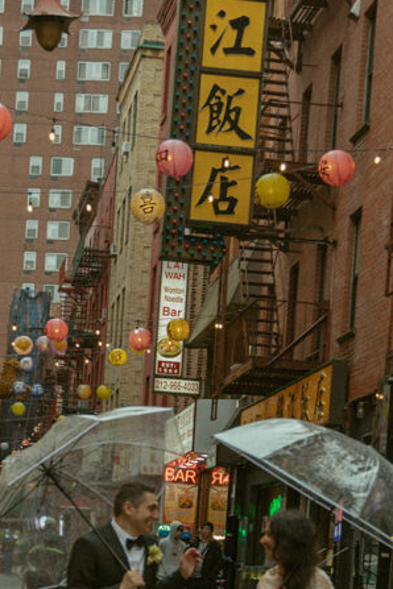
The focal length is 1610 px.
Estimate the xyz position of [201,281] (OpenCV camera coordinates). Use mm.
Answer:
(146, -408, 50645)

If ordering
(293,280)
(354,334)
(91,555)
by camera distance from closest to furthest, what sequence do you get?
(91,555) < (354,334) < (293,280)

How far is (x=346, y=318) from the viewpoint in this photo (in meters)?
26.9

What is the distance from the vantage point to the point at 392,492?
9.46 meters

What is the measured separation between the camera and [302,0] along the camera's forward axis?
100ft

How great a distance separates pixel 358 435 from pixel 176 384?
19.7 meters

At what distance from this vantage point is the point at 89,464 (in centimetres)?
1100

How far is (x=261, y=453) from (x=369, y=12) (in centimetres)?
1919

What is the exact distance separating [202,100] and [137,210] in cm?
288

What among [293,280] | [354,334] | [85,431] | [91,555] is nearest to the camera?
[91,555]

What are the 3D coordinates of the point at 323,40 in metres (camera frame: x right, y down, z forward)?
(2.41, -4.80, 30.82)

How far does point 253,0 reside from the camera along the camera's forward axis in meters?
28.1

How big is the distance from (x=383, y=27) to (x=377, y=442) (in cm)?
689

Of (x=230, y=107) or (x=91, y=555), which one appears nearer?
(x=91, y=555)

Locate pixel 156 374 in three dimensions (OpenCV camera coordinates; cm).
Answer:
(-116, 231, 4618)

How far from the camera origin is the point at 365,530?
9278 millimetres

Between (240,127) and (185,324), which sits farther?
(185,324)

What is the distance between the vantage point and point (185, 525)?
138 feet

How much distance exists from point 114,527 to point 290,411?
68.6 feet

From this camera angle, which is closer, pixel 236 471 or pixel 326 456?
pixel 326 456

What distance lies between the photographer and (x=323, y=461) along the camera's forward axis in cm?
956

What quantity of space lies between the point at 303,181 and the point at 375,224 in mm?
3363

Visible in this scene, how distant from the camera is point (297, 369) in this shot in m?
28.6
